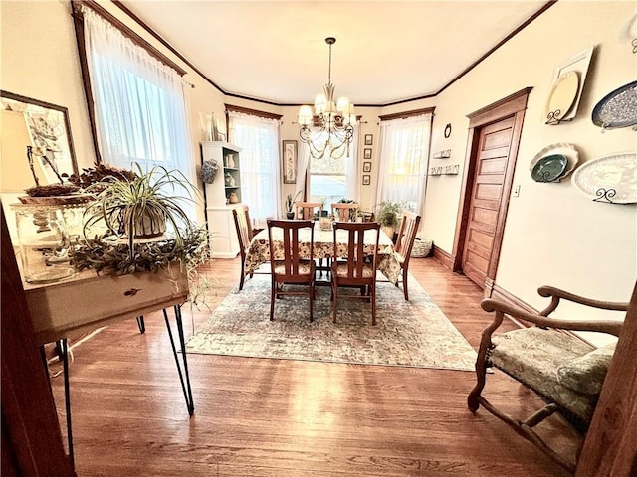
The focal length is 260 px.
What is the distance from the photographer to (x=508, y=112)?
2633mm

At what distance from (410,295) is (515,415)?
4.98ft

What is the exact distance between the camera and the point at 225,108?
444 centimetres

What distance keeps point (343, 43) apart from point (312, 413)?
3.36 meters

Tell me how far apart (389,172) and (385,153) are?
37cm

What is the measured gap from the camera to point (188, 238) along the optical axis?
112 cm

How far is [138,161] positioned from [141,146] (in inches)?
6.0

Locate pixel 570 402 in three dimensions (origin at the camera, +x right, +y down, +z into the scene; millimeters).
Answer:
(1057, 690, 1077)

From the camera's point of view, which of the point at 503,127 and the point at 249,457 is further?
the point at 503,127

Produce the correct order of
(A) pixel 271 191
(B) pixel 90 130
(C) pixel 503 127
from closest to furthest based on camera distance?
(B) pixel 90 130
(C) pixel 503 127
(A) pixel 271 191

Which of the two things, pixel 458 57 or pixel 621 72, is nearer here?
pixel 621 72

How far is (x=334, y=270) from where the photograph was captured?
2373mm

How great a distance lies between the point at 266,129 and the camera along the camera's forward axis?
4914 mm

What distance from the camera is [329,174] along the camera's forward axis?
5367mm

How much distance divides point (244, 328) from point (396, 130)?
4.34 m

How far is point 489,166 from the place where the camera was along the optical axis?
3107 mm

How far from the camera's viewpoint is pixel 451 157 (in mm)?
3871

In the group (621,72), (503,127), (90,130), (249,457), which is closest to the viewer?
(249,457)

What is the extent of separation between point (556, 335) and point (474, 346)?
0.68 m

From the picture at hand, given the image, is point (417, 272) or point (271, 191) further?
point (271, 191)

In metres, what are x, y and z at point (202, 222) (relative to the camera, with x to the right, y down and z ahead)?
(-1.78, -0.25, 3.94)

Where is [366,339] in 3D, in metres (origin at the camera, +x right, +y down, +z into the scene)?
(0.40, 0.84, 2.13)

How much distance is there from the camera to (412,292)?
9.95 feet
